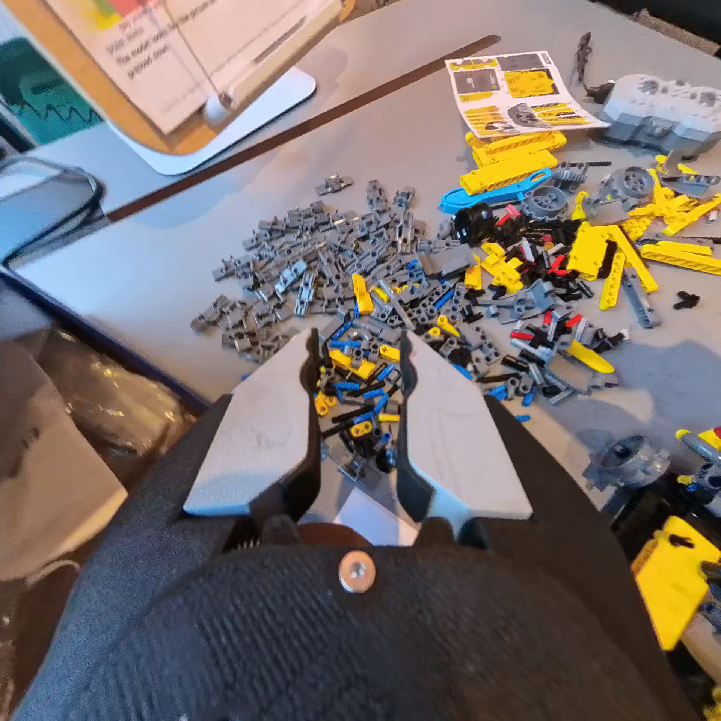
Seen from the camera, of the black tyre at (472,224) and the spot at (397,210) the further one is the spot at (397,210).
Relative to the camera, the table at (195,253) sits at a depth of 290 millimetres.
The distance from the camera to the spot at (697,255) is 248 millimetres.
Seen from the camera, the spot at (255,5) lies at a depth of 263 millimetres.
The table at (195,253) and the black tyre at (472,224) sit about 255 millimetres from each other.
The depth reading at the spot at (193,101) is 243 millimetres.
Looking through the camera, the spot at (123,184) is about 331 millimetres away.
